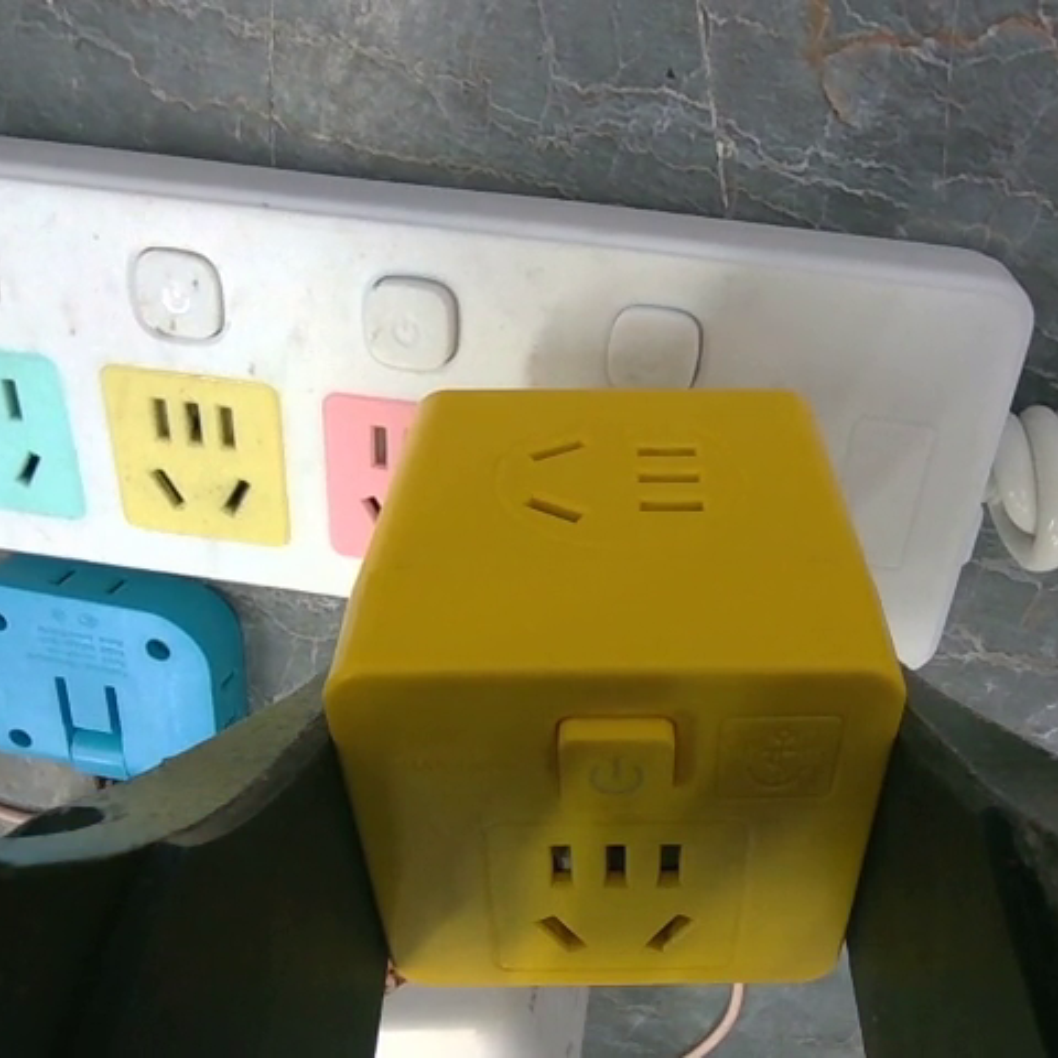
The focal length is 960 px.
estimated width of the yellow cube adapter at x=611, y=693 ... 57mm
the blue adapter at x=100, y=649/the yellow cube adapter at x=611, y=693 farther from lens ... The blue adapter
